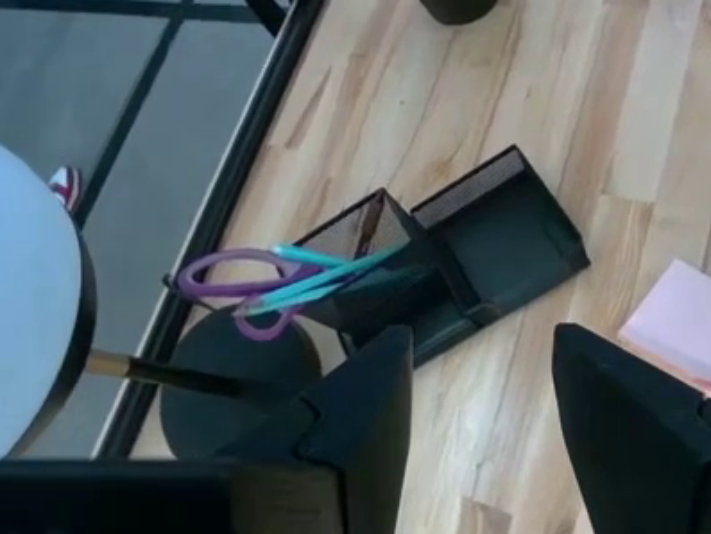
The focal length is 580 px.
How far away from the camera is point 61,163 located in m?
2.160

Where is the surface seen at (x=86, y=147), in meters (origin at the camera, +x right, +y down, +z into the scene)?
(-0.920, -0.416, 2.134)

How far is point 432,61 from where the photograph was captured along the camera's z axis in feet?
1.888

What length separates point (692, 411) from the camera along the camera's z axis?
6.6 centimetres

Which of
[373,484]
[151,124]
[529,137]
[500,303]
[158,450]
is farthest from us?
[151,124]

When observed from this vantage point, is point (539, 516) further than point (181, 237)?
No

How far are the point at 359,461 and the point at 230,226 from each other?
22.57 inches

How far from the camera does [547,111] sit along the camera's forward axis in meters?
0.503

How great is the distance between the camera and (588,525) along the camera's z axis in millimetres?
389

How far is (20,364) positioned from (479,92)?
427 millimetres

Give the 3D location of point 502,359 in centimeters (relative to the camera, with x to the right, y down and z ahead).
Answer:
(11.7, 7.3, 45.3)

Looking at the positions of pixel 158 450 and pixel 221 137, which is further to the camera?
pixel 221 137

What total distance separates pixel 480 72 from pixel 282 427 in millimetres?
537

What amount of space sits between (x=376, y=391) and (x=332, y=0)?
0.670m

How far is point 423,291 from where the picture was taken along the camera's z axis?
19.00 inches

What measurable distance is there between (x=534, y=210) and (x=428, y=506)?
25.1 cm

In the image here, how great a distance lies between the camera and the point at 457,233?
19.73 inches

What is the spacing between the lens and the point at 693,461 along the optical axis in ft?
0.184

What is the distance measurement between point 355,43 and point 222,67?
147.4 centimetres

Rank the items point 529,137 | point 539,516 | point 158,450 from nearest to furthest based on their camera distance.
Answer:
point 539,516, point 529,137, point 158,450

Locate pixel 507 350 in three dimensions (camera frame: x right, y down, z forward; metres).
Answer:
(0.122, 0.066, 0.453)

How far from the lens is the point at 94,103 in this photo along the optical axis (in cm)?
220.0

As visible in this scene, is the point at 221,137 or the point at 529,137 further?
the point at 221,137
